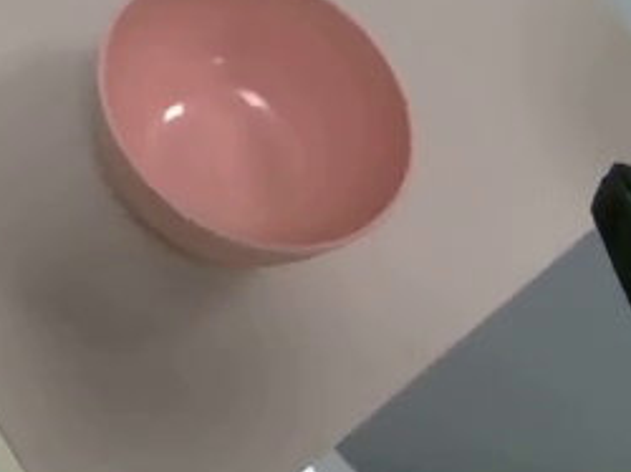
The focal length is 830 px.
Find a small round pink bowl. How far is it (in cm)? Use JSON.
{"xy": [256, 109], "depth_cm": 43.8}
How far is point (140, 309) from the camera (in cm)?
38.9
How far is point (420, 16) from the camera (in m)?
0.534
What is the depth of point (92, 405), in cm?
36.3
